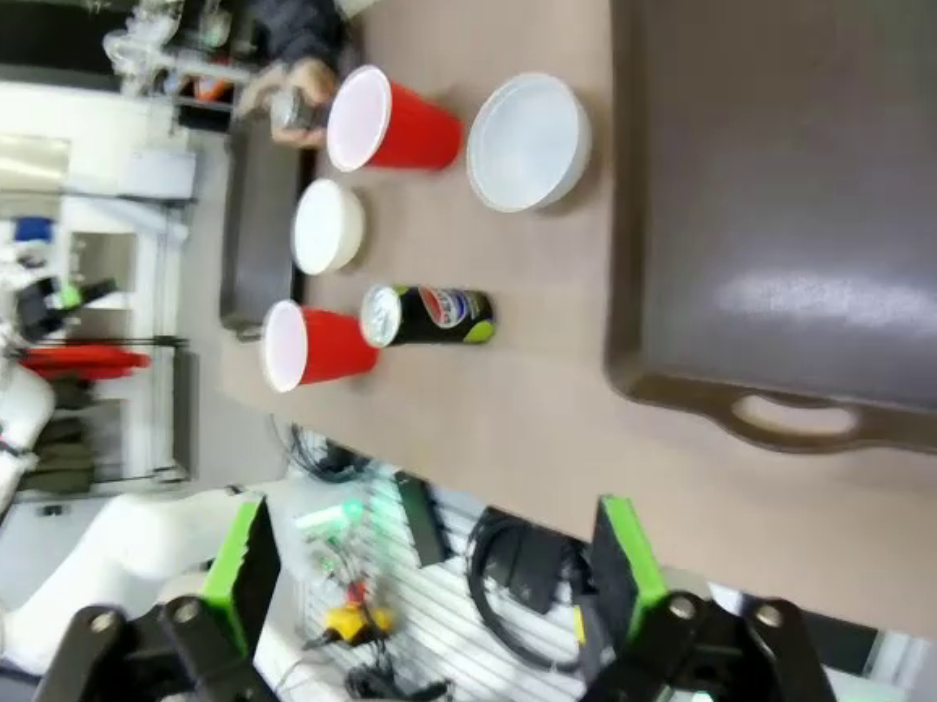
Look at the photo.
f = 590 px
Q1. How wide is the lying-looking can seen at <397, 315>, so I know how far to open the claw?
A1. 0.046 metres

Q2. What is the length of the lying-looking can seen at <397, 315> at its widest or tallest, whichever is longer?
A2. 0.121 metres

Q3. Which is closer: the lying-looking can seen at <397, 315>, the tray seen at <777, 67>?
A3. the tray

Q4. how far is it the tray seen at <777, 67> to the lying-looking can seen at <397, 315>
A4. 0.345 metres

